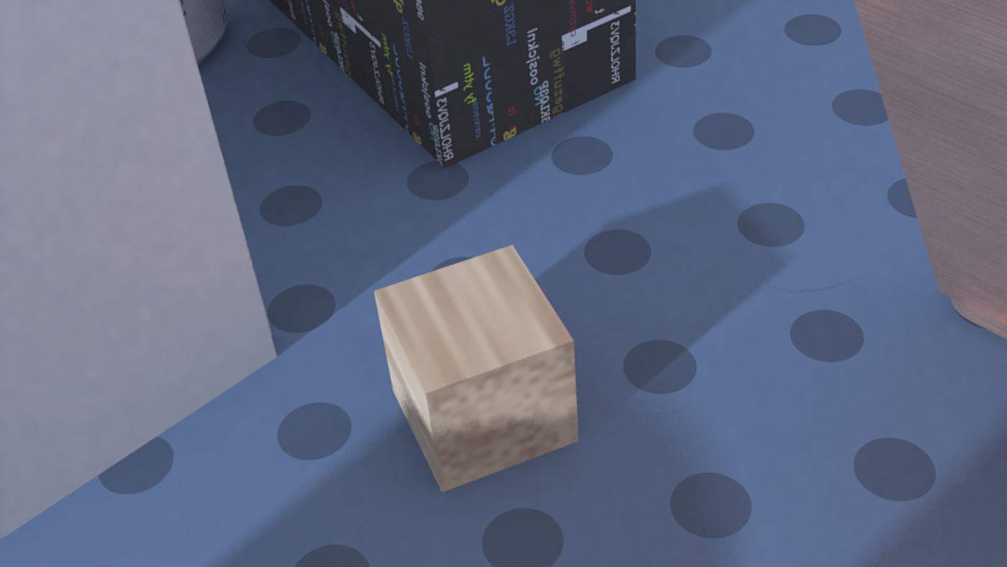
Between the spot at (869, 329) and the block seen at (480, 366), the object deeper in the scene is the spot at (869, 329).
The spot at (16, 92) sits 9.3 inches from the camera.
By my estimate, the spot at (285, 165) is 14.6 inches from the camera.
Seen from the camera, the spot at (744, 441) lies at a depth of 11.4 inches.
The spot at (3, 498) is more remote from the camera than the spot at (47, 106) by 1.5 inches.
